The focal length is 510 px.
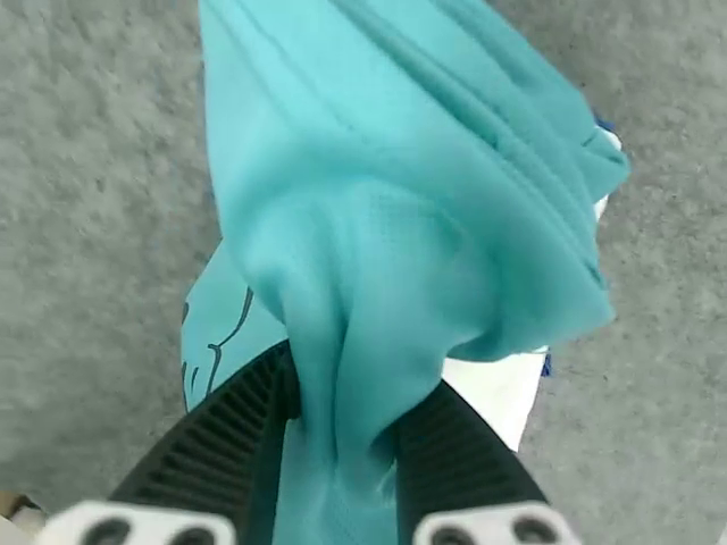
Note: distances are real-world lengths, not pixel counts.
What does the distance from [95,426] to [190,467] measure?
20.2cm

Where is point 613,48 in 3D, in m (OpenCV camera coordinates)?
(0.128, -0.121, 0.275)

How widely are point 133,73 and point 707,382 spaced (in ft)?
1.271

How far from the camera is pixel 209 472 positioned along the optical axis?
86 mm

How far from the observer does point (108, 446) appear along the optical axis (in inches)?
10.12

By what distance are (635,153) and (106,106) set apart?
275 millimetres

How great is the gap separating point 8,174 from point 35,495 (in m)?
0.155

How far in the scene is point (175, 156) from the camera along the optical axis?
23.6 centimetres

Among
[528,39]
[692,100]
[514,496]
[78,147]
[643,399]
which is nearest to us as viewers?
[514,496]

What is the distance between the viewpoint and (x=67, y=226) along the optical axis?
0.232 m

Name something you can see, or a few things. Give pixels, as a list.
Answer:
- teal shirt [398, 204]

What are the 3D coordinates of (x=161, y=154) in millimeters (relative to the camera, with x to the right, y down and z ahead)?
(-97, -54, 235)

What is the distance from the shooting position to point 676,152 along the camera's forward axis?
30.0 centimetres

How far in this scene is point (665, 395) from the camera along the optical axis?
34.2cm

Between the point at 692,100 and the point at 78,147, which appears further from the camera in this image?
the point at 692,100

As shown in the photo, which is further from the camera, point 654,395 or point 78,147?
point 654,395

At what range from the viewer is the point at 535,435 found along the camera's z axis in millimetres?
324

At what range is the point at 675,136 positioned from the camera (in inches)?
11.71
